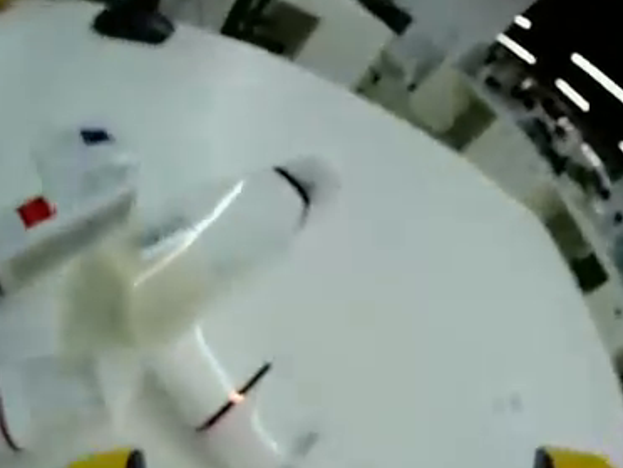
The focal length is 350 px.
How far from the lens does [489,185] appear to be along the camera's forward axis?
658 mm

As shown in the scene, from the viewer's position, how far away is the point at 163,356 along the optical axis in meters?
0.143

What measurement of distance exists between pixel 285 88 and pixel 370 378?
1.121 ft

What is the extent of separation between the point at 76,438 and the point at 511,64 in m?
5.372

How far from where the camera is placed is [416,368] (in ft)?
0.715

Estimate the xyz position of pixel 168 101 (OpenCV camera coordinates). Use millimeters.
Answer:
(-121, -116, 272)

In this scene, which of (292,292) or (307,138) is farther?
(307,138)

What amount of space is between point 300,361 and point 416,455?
90mm

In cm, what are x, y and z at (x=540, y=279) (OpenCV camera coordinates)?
(37.6, 6.0, 49.9)

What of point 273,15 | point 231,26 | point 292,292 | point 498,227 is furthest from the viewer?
point 273,15

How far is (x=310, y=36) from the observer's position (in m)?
1.727

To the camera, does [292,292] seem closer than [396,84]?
Yes

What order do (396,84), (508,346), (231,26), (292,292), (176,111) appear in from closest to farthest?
(292,292) < (176,111) < (508,346) < (231,26) < (396,84)

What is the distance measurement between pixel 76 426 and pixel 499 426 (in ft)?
0.937

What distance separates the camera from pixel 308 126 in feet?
1.196

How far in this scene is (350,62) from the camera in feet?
6.244

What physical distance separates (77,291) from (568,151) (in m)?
4.740

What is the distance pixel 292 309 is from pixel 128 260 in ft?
0.333

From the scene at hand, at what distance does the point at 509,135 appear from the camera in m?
2.482

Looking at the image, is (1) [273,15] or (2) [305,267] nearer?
(2) [305,267]

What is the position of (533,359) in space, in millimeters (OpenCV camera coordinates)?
(245, 130, 319)

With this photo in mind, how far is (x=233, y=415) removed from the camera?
0.142 meters

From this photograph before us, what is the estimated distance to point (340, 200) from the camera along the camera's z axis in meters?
0.301
